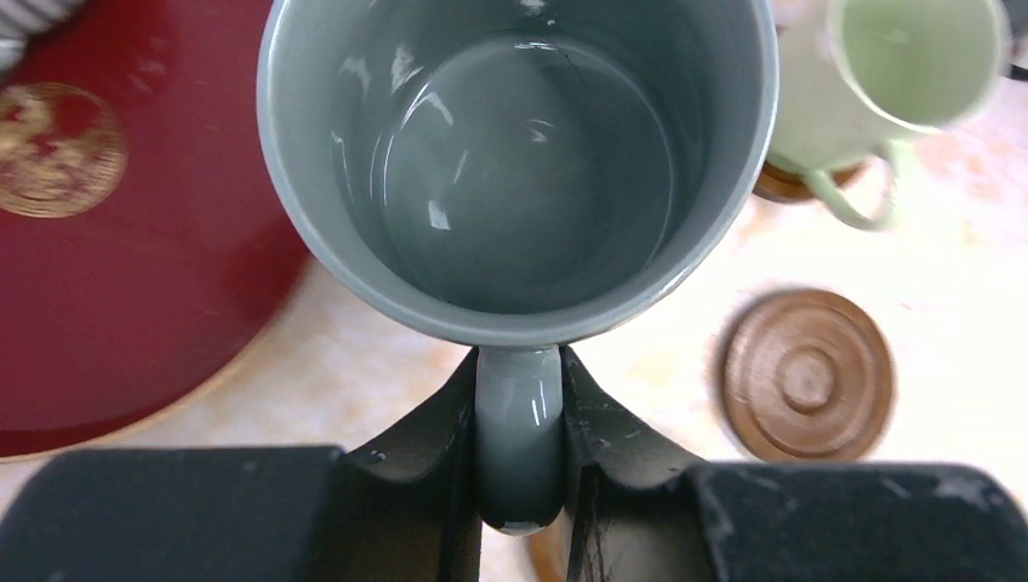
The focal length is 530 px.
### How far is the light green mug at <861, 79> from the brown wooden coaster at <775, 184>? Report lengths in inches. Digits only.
2.7

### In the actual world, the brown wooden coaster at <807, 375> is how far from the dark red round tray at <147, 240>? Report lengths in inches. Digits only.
14.8

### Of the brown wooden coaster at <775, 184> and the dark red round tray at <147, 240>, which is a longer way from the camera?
brown wooden coaster

